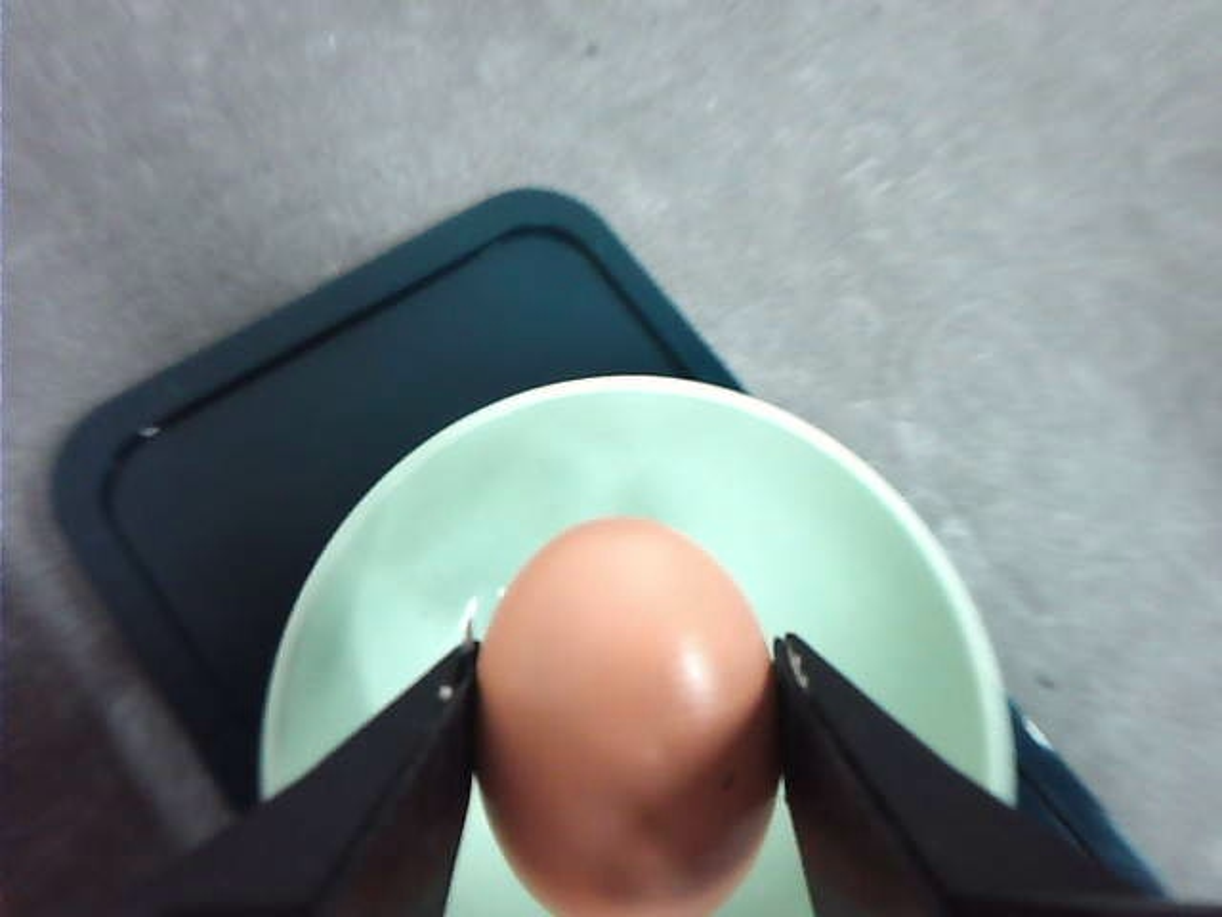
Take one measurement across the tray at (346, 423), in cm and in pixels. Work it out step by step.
Physical size ≈ 16.8 cm
Opposite edges: (129, 643), (610, 232)
Size in the image = √((610 - 129)² + (643 - 232)²) = 633 px
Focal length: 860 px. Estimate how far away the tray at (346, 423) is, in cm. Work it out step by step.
Distance from the camera = focal length × physical size / size in the image = 860 × 16.8 / 633 = 22.8 cm
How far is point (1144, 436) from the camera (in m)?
0.276
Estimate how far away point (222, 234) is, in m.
0.252
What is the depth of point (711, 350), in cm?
25.6
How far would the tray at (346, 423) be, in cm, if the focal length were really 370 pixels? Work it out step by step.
Distance from the camera = focal length × physical size / size in the image = 370 × 16.8 / 633 = 9.8 cm
